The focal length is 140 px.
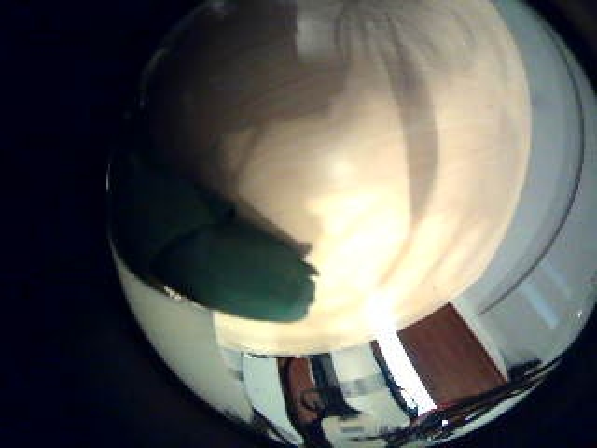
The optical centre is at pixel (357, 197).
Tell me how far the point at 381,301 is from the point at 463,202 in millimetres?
87

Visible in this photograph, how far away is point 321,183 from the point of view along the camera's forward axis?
0.129 ft

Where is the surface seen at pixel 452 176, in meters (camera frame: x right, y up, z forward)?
(0.041, 0.009, 0.053)

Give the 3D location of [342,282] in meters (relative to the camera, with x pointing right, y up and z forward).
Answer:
(-0.008, -0.042, 0.063)

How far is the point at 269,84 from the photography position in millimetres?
25

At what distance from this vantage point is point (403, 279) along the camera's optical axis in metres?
0.079

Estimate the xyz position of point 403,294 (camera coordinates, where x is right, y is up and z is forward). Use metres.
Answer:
(0.036, -0.075, 0.093)

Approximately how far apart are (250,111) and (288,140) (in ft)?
0.044

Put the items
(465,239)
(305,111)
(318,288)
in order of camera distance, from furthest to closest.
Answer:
(465,239) → (318,288) → (305,111)

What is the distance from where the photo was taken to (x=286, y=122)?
1.18 inches

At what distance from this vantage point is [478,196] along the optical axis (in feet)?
0.224

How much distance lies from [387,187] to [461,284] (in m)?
0.232

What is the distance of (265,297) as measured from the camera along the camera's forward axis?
2.2cm

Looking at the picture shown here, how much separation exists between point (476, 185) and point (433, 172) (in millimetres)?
39

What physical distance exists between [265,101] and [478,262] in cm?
24.3

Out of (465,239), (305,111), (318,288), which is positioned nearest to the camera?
(305,111)

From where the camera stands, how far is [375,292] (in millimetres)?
77

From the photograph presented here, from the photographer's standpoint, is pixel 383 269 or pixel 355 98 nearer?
pixel 355 98

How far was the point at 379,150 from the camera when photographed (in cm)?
4.0

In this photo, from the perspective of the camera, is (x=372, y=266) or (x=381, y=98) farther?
(x=372, y=266)

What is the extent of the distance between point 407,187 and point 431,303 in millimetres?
193

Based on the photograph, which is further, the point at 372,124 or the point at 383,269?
the point at 383,269

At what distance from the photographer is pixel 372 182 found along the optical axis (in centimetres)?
4.4
